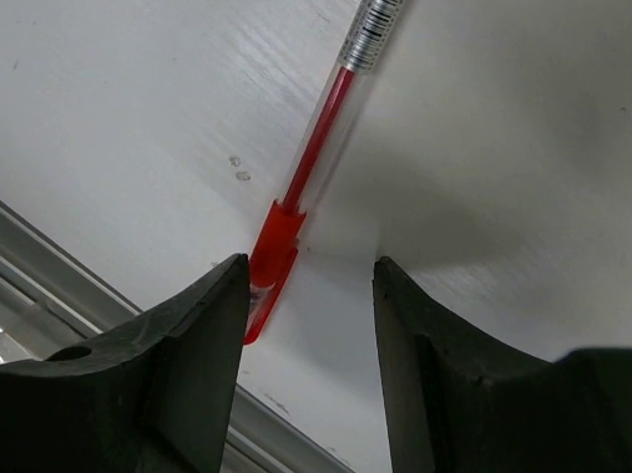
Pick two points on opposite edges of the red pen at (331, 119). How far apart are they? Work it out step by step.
Actual size: about 1.1 cm
Edges: (314, 112), (350, 128)
Size in pixels = sqrt((350 - 314)^2 + (128 - 112)^2) = 39 px
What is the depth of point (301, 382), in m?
0.186
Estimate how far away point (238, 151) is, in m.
0.143
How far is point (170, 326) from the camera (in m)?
0.089
